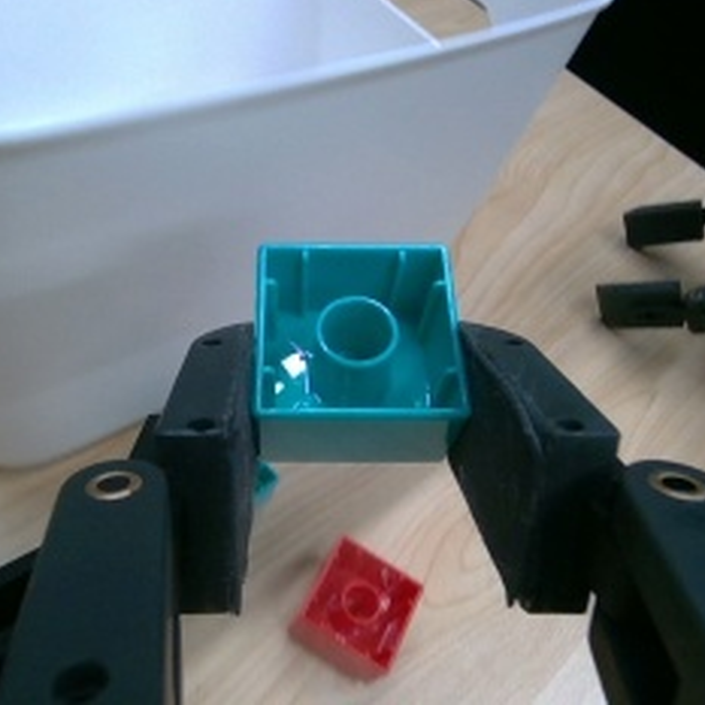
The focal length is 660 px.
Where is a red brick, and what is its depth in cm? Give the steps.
Position in the image: (355, 603)
Opposite edges: (330, 664), (386, 564)
Size in the image = √((386 - 330)² + (664 - 564)²) = 115 px
Actual size ≈ 3.6 cm
Depth = focal length × actual size / size in the image = 660 × 3.6 / 115 = 20.7 cm
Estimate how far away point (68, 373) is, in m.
0.182
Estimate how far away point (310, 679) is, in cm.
21.0
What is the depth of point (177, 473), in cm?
7.4
